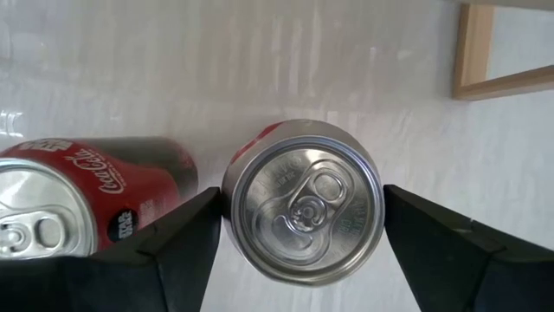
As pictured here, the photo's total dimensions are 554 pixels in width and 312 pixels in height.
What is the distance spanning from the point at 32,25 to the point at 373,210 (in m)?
0.26

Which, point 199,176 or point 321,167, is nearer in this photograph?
point 321,167

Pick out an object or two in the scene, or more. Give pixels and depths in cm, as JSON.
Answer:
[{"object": "red cola can", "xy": [82, 195], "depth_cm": 9.2}, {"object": "silver-topped can", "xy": [303, 204], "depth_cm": 9.7}]

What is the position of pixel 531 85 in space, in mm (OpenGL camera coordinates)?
(148, 40, -161)

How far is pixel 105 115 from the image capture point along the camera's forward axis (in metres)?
0.21

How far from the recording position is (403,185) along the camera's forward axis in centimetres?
22.1

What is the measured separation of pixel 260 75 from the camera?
21.1 centimetres

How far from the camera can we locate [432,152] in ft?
0.72

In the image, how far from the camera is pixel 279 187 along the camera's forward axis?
3.80 inches

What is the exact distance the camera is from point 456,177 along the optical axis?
0.730 feet

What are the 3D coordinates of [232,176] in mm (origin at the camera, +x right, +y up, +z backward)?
(-15, -8, -100)

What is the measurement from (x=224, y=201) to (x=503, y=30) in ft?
0.84

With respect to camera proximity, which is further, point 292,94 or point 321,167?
point 292,94

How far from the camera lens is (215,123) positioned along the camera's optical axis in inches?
8.31

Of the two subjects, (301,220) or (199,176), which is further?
(199,176)

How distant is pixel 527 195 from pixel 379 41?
17.4 cm

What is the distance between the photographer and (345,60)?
0.21 m
